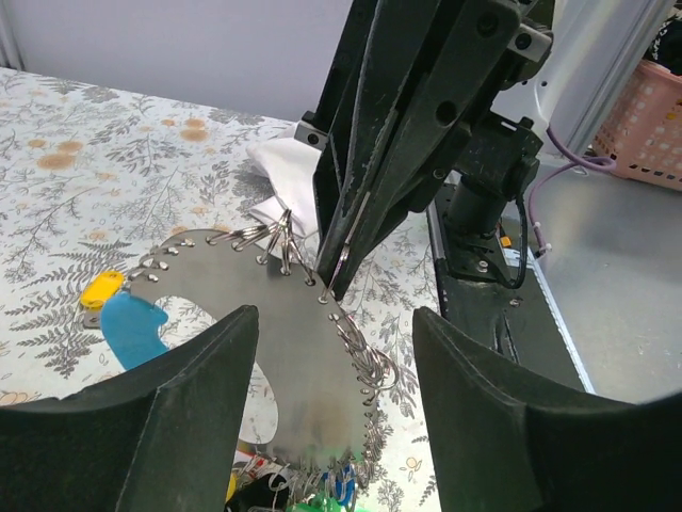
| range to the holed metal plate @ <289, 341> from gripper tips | 0.022m |
